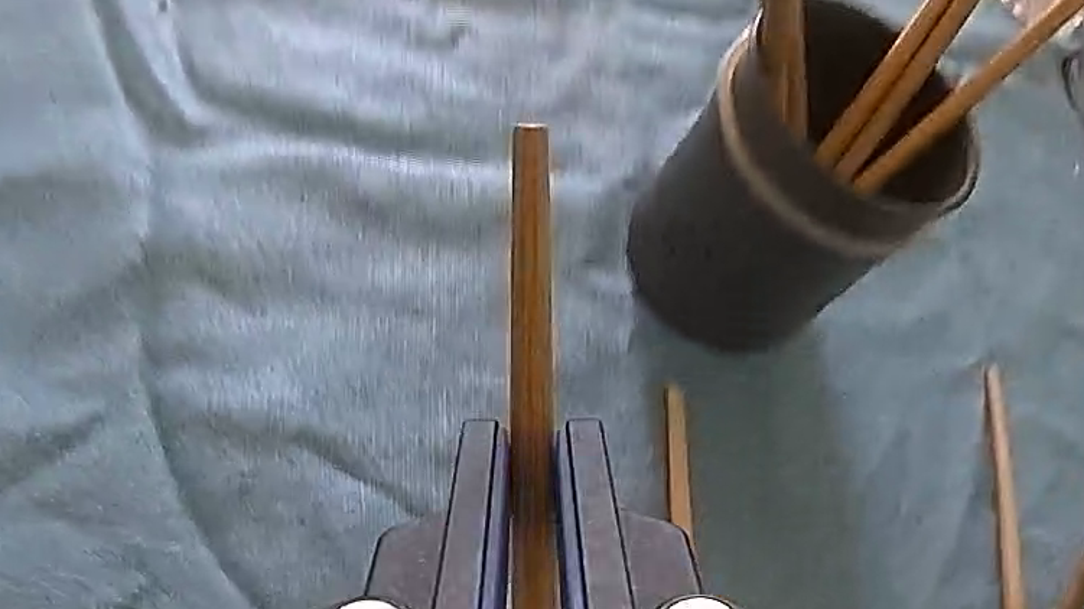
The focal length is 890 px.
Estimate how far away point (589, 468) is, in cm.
10.7
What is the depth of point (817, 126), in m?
0.281
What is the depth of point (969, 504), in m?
0.292
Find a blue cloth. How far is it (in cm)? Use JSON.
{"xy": [126, 313], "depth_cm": 24.6}
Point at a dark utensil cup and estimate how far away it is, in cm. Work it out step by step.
Pixel: (744, 235)
Edges: (715, 92), (859, 278)
Size in pixels = sqrt((859 - 715)^2 + (278 - 92)^2) = 235 px
Physical size: about 6.9 cm
Distance from the camera = focal length * physical size / size in pixels = 890 * 6.9 / 235 = 26.1 cm
